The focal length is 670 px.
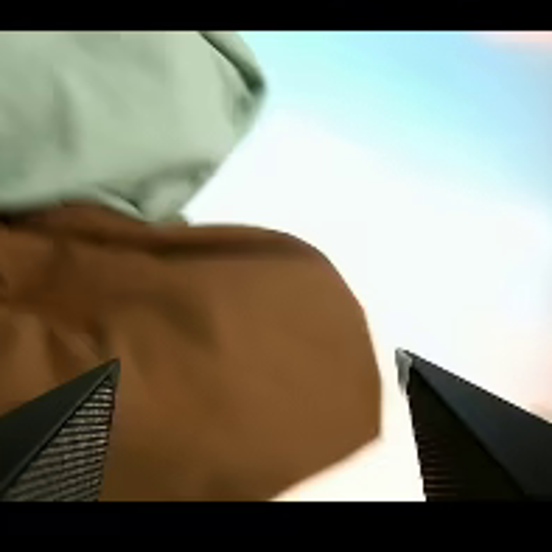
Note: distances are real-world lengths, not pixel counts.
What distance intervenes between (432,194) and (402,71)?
75 mm

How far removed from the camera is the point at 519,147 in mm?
406

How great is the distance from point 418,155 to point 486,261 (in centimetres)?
7.3

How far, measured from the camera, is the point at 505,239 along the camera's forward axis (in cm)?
39.9

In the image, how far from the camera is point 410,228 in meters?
0.39

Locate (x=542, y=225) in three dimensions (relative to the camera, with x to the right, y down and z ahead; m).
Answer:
(0.158, -0.030, 0.404)

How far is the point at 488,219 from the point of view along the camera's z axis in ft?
1.30

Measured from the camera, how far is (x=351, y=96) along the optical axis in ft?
1.27

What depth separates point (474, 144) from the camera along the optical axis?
401mm

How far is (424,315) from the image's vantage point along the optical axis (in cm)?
38.5

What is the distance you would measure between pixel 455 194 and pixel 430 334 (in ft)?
0.27

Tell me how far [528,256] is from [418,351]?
0.09 metres

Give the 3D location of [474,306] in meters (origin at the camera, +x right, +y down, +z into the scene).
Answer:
(0.115, 0.018, 0.391)

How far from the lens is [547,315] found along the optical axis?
400mm

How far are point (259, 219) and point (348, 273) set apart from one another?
0.192 ft

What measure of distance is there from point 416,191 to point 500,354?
0.11 metres

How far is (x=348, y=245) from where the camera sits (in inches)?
14.91

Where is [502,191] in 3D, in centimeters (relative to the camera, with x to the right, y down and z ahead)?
(13.4, -5.0, 40.1)
